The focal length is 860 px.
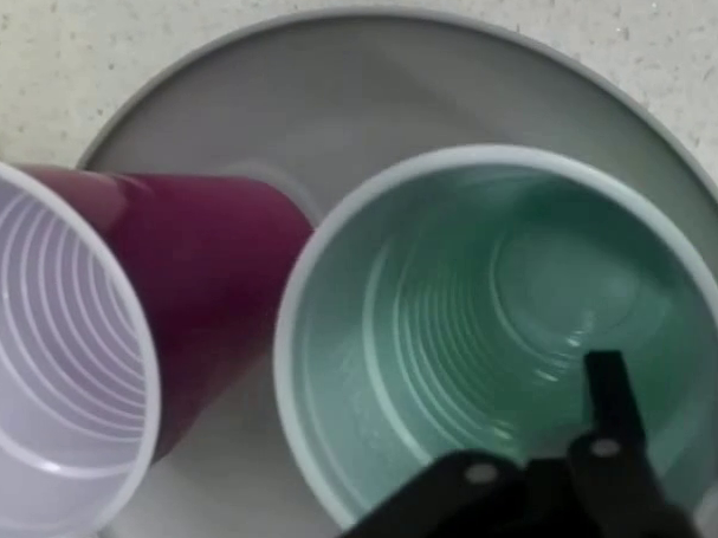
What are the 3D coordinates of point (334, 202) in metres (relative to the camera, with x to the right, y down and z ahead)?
(-0.007, -0.022, 0.297)

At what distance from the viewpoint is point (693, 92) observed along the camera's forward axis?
25.0cm

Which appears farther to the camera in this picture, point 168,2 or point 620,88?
point 168,2

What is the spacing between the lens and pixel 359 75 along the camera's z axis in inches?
11.14

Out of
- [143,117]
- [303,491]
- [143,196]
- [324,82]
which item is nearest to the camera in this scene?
[143,196]

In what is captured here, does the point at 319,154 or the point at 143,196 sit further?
the point at 319,154

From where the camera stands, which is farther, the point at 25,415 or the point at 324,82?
the point at 324,82

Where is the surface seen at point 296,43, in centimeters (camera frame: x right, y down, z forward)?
(-1.9, -7.2, 28.7)

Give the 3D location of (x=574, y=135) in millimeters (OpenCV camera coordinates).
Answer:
(67, -42, 263)

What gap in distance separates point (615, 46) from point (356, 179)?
3.69 inches

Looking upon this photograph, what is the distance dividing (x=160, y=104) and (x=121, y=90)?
0.070 feet

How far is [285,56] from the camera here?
0.289 m

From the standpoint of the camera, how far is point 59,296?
267 mm

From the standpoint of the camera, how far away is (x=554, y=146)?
266 mm

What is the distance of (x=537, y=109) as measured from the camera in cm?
26.5

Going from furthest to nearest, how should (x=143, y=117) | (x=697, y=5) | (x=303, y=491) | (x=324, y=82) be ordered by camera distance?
(x=303, y=491)
(x=143, y=117)
(x=324, y=82)
(x=697, y=5)

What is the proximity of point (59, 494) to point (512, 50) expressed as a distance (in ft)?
0.579

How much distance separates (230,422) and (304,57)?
0.445 feet

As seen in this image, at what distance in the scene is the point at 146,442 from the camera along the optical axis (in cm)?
19.7

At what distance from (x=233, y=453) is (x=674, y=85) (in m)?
0.206

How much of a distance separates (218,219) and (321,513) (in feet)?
0.451

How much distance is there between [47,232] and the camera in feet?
0.842

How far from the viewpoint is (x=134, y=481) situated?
0.198m
